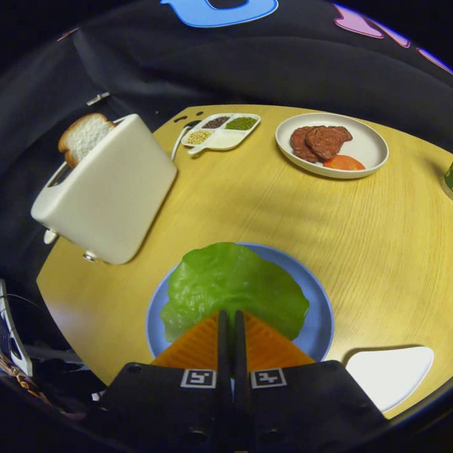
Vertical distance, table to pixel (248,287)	8.1 centimeters
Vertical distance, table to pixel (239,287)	8.2 centimeters
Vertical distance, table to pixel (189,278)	8.4 centimeters
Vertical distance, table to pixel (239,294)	8.2 centimeters
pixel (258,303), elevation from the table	7.9 centimeters
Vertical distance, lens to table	23.1 centimeters
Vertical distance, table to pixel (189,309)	8.2 centimeters
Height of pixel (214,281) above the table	8.4 centimeters
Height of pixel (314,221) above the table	0.0 centimeters
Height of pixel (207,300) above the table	8.3 centimeters
